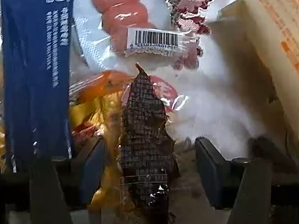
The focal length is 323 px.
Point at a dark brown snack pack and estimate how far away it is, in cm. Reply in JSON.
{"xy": [145, 130], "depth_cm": 14.8}
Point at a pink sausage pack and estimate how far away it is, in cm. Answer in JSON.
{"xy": [122, 6], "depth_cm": 20.8}
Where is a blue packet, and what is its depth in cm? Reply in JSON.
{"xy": [36, 66], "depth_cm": 15.2}
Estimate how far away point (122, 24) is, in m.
0.206
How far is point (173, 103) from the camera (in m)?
0.185
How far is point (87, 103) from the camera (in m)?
0.173
